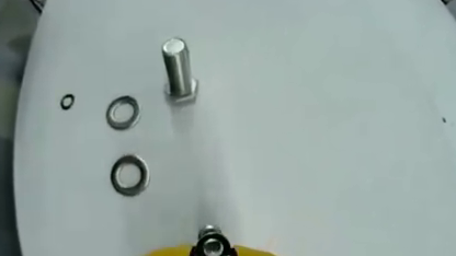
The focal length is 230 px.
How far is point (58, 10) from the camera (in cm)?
27.2
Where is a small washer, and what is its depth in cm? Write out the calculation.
Pixel: (130, 159)
Endpoints: (129, 154), (129, 196)
Span in pixels = 196 − 154 = 42 px
Real span ≈ 3.7 cm
Distance = focal length × real span / span in pixels = 230 × 3.7 / 42 = 20.3 cm
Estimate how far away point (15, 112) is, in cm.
22.9
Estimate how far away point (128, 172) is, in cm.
19.6
